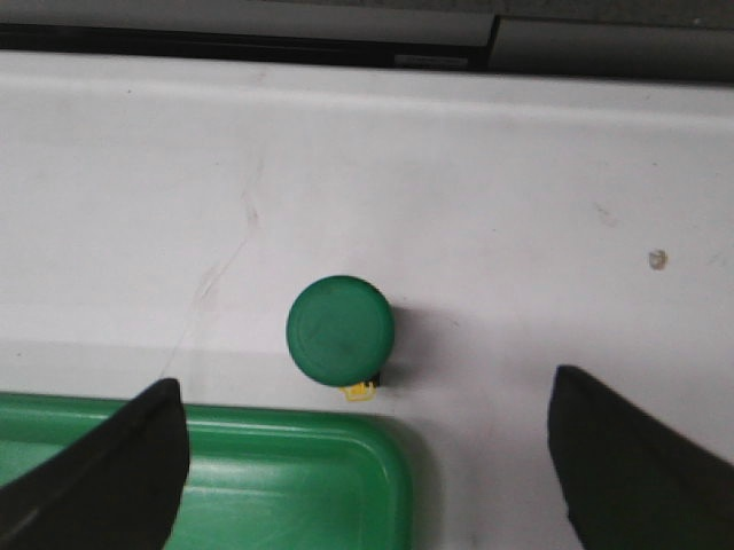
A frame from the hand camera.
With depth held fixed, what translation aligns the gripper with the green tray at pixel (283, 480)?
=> Left 3.9cm and down 11.0cm
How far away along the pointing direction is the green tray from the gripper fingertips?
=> ~10.6cm
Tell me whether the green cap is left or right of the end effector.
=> Left
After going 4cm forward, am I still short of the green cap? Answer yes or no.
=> Yes
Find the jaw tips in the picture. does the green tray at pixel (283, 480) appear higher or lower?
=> Lower
